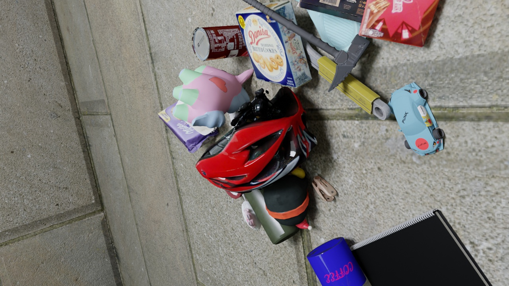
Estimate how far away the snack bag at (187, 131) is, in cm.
106.1
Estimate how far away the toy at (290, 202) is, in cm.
76.7
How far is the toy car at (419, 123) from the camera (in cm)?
53.4
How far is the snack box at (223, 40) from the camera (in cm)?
78.5
